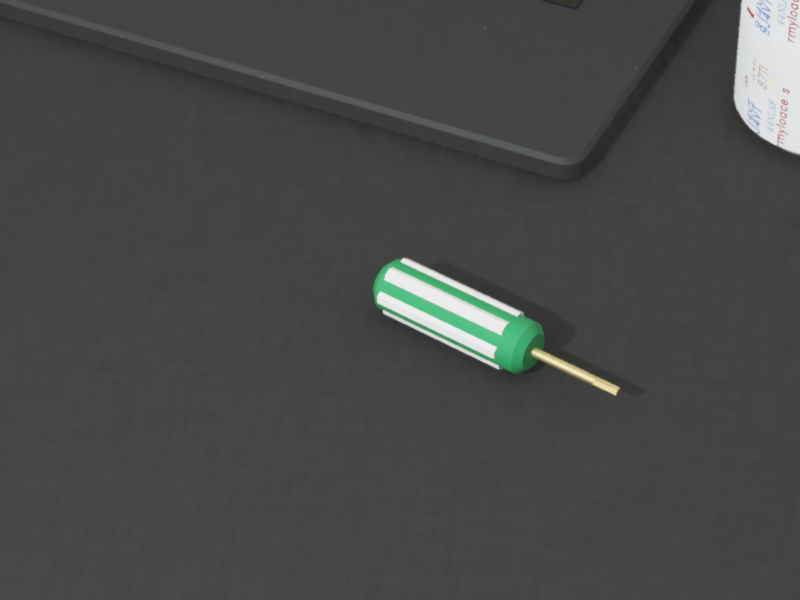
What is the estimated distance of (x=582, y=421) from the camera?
833mm

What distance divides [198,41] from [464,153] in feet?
0.438

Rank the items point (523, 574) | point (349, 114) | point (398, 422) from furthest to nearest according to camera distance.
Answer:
1. point (349, 114)
2. point (398, 422)
3. point (523, 574)

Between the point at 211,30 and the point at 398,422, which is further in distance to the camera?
the point at 211,30

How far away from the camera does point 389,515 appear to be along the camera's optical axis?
2.630 feet

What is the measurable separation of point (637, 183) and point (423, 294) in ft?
0.411

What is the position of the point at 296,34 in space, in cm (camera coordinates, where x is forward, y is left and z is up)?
(99.4, 4.5, 11.6)

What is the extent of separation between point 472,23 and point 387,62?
0.046m

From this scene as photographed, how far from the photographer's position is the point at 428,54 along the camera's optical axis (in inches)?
38.60

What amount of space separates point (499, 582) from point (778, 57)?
0.860 ft

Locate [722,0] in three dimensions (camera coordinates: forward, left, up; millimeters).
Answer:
(1023, -145, 135)

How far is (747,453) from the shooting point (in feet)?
2.684

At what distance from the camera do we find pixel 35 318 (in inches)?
34.75

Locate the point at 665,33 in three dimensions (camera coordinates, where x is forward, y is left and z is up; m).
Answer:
(0.986, -0.115, 0.116)

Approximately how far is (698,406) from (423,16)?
25.3cm

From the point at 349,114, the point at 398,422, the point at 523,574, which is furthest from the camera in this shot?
the point at 349,114

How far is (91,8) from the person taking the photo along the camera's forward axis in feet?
3.325

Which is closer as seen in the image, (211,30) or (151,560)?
(151,560)

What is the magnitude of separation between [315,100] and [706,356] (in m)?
0.217

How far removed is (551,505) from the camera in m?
0.803

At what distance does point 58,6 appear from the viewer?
3.331 feet

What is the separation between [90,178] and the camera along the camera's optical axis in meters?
0.945
